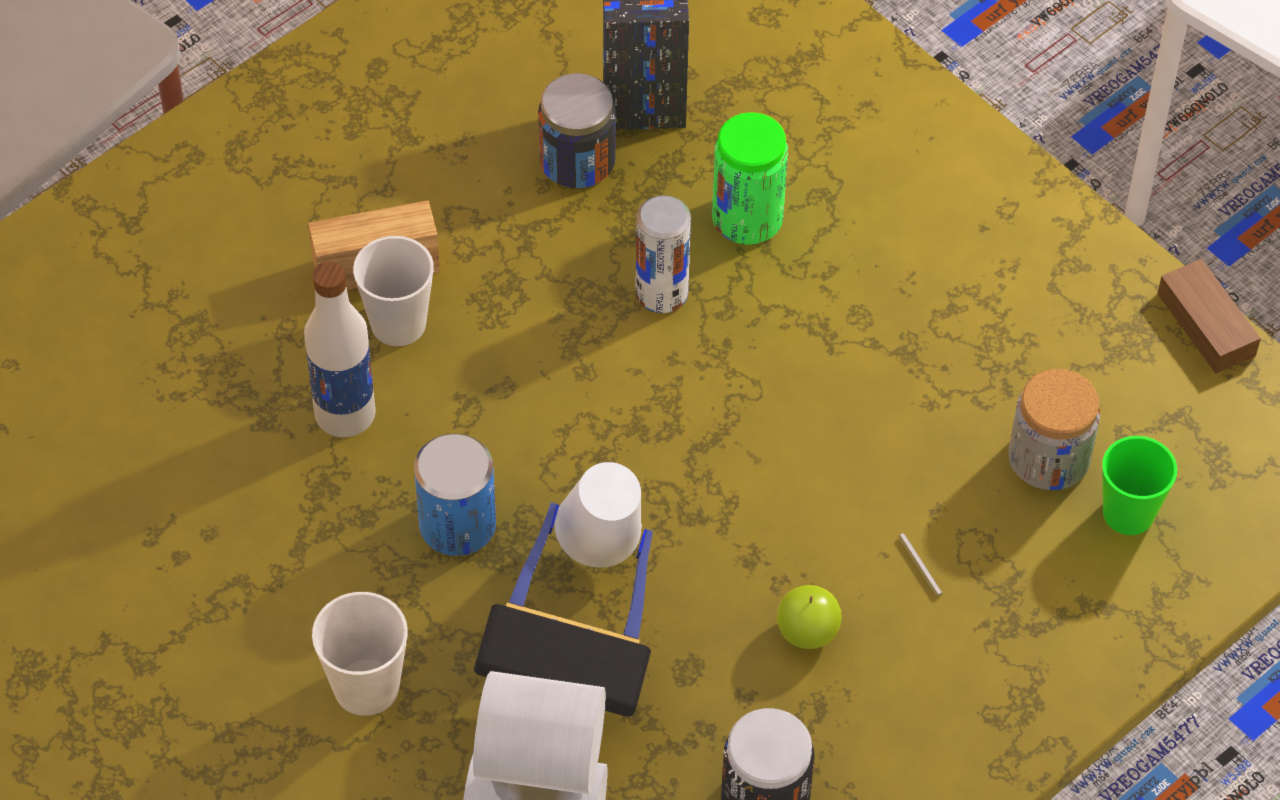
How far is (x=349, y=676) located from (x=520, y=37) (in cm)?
84.5

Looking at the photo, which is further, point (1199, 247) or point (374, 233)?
point (1199, 247)

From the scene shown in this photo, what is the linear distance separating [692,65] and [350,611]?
78.8 cm

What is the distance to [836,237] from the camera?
3.472 meters

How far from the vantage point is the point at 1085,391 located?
3.244 meters

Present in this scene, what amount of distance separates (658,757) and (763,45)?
0.858 metres

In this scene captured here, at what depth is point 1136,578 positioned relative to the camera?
3.250 m

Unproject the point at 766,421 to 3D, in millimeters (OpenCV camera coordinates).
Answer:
(124, 21, 3346)

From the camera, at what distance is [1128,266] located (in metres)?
3.454

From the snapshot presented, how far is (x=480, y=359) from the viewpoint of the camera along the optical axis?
3385mm

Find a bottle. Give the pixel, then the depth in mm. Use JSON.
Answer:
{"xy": [338, 357], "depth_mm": 3218}

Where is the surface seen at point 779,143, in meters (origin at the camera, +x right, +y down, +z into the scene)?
(0.138, -0.254, 3.368)

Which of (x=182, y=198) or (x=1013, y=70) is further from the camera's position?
(x=1013, y=70)

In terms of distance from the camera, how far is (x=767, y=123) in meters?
3.382

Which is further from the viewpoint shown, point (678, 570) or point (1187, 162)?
point (1187, 162)

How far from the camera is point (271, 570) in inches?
127.86

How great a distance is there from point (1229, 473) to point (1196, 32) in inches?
59.63

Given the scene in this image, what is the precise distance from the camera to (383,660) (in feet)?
10.445
